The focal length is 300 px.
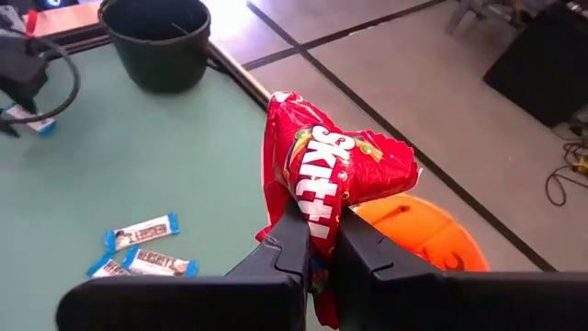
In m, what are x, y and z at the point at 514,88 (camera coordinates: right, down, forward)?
(1.587, -0.557, 2.115)

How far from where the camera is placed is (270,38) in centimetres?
210.7

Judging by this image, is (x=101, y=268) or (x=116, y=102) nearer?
(x=101, y=268)

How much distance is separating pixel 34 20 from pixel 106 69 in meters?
0.154

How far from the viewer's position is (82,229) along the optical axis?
420 millimetres

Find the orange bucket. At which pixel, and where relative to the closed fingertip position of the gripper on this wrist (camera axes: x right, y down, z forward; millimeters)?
(418, 234), offset (156, 72, 286)

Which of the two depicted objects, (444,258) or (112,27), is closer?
(444,258)

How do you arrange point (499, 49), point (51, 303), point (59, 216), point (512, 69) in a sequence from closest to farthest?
point (51, 303), point (59, 216), point (512, 69), point (499, 49)

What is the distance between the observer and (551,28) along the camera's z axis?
5.928ft

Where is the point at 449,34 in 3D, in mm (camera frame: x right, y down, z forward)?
(1373, -1159, 2598)

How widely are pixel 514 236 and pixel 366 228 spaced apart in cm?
187.3

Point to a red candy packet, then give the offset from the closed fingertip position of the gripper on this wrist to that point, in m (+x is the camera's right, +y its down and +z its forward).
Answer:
(335, 175), offset (0.003, -0.016, -0.013)

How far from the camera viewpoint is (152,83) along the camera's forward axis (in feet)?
1.824

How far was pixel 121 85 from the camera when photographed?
57.8cm

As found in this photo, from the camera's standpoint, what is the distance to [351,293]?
0.241 ft

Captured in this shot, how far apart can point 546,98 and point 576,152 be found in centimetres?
41.5

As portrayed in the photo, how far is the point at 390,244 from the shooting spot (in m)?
0.072

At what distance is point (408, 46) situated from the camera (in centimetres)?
235.6

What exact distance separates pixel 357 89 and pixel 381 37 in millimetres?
729
